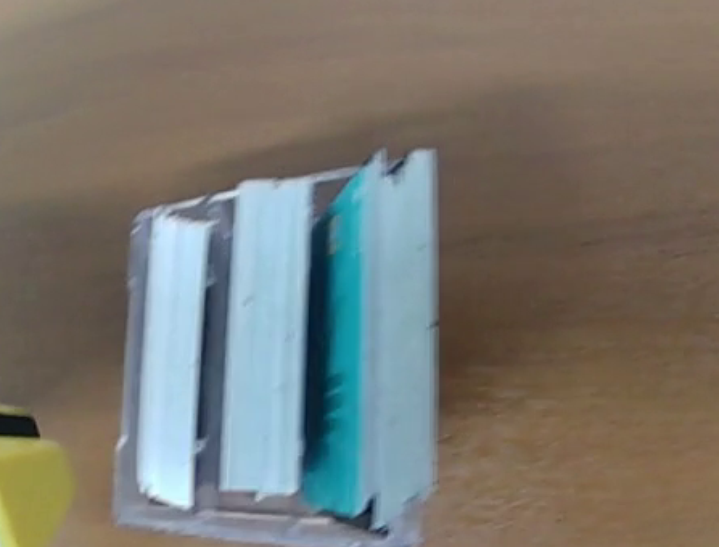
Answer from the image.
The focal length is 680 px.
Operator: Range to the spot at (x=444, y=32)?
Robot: About 26.7 cm.
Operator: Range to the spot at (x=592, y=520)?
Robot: About 20.6 cm.
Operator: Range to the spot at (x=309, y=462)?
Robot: About 17.7 cm.
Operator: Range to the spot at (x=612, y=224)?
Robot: About 23.0 cm.
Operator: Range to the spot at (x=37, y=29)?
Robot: About 33.0 cm.
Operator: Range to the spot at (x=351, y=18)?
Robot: About 27.9 cm.
